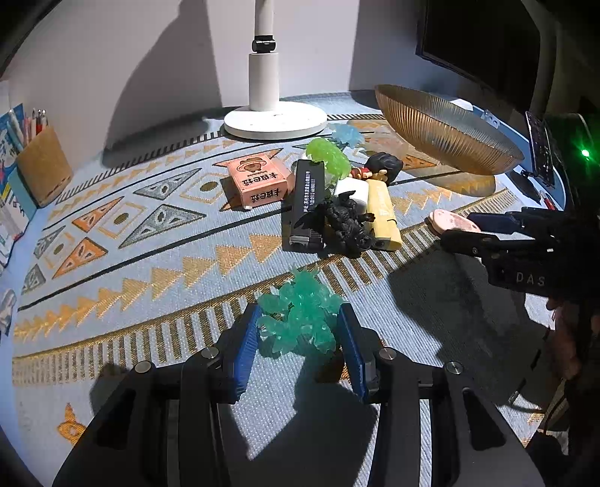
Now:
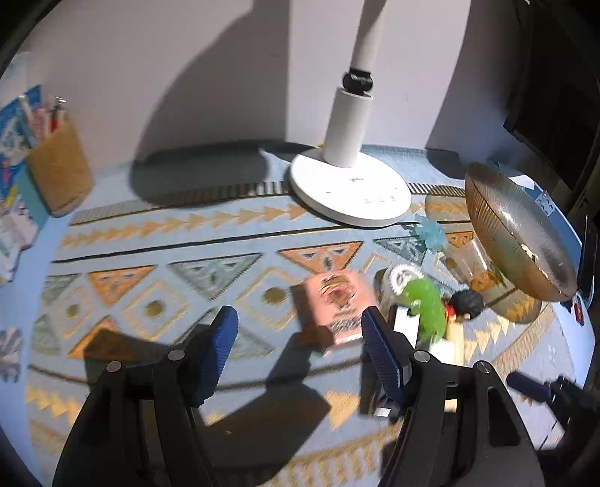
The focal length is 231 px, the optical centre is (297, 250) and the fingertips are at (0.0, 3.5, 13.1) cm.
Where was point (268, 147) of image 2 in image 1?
[209, 115]
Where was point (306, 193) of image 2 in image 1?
[233, 127]
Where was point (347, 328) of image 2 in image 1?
[258, 180]
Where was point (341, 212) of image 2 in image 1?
[261, 131]
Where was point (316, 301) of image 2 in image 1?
[233, 172]
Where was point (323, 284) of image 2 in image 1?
[240, 163]
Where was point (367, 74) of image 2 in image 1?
[269, 37]
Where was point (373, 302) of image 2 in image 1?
[287, 172]
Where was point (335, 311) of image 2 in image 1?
[248, 174]
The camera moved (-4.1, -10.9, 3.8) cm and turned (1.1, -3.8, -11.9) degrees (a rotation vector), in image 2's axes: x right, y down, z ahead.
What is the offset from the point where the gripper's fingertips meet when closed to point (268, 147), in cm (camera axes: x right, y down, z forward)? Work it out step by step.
Match in image 1: (209, 115)
Lens distortion: too large to triangulate
Depth ≈ 31.8 cm
Right of the camera ≈ -4.3 cm
Down from the camera ≈ -15.3 cm
Offset = (right, down, depth) - fingertips = (-4.3, -15.3, 31.8) - (0.0, 3.5, 13.1) = (-4.3, -18.8, 18.7) cm
Between the fingers? no
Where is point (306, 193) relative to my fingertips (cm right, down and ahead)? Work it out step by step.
Match in image 1: (233, 127)
Lens distortion: too large to triangulate
Depth ≈ 23.8 cm
Right of the camera = (x - centre x) · depth / focal length = (306 - 297) · 23.8 / 231 = 0.9 cm
Down from the camera = (y - centre y) · depth / focal length = (193 - 250) · 23.8 / 231 = -5.9 cm
Offset = (right, down, depth) - fingertips = (0.9, -5.9, 23.8) - (0.0, 3.5, 13.1) = (0.9, -9.4, 10.7) cm
Between the fingers? no
